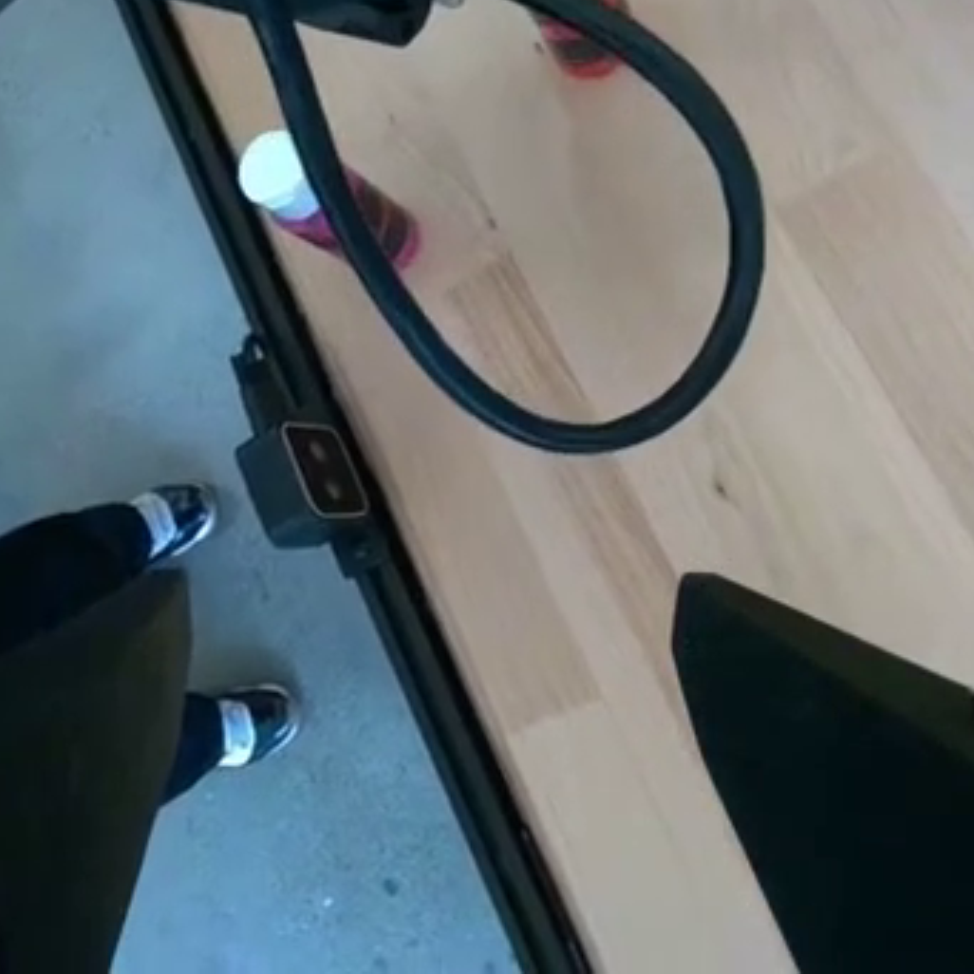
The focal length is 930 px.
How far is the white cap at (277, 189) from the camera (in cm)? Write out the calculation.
Physical size ≈ 3.0 cm
Endpoints: (256, 139), (289, 218)
Size in the image = √((289 − 256)² + (218 − 139)²) = 86 px
Distance = focal length × physical size / size in the image = 930 × 3.0 / 86 = 32.4 cm
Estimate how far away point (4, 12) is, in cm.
170.6
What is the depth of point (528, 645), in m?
0.38
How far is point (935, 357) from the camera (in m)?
0.32
